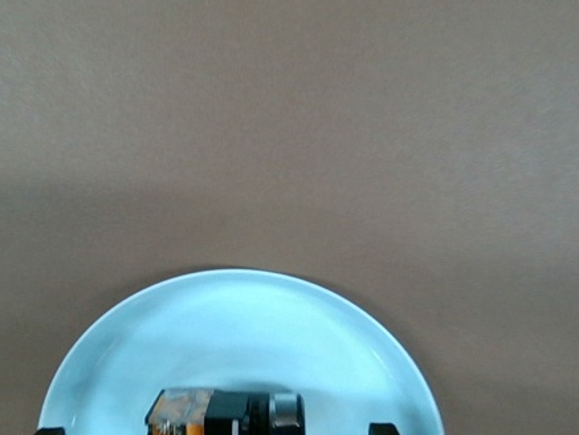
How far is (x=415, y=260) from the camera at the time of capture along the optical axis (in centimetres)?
23.5

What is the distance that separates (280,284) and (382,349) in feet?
0.177

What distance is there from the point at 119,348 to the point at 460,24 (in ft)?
0.683

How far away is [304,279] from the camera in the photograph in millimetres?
235

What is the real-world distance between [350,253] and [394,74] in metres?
0.080

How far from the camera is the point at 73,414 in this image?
0.754 feet

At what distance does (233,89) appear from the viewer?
0.748 feet

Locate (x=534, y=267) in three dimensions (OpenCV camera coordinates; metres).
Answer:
(0.109, 0.022, 0.236)

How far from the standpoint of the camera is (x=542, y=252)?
9.26 inches

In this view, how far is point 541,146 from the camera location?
0.232m

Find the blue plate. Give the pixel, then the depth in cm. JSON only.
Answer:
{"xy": [223, 329], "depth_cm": 23.3}

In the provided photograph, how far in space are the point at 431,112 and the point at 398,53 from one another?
0.029m

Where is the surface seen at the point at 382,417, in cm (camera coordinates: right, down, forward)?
(4.3, 9.3, 23.7)

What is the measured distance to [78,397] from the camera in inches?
9.05

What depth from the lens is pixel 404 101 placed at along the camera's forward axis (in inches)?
9.04
